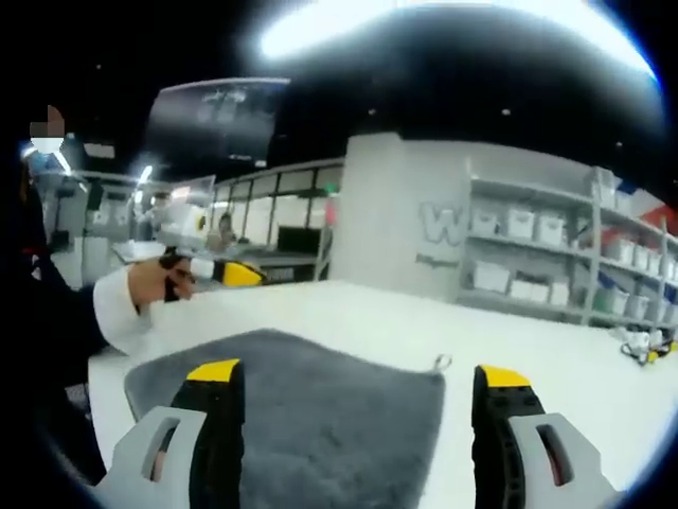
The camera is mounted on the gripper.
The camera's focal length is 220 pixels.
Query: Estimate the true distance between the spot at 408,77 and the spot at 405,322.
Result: Looks like 231.4 cm.
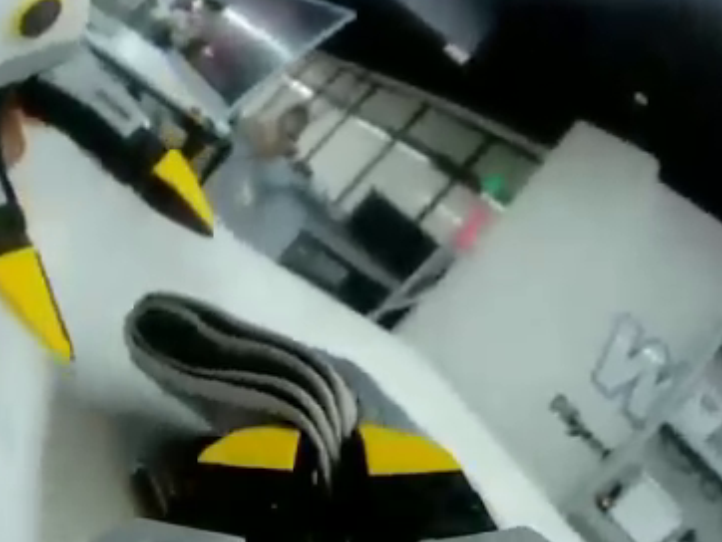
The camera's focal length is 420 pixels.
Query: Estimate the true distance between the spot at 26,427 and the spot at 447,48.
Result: Looks like 61.0 cm.
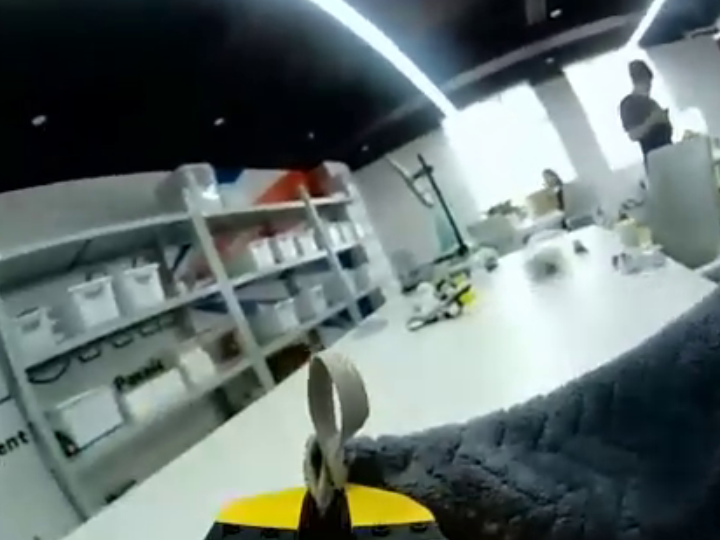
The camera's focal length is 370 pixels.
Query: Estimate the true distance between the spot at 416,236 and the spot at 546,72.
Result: Looks like 357.1 cm.
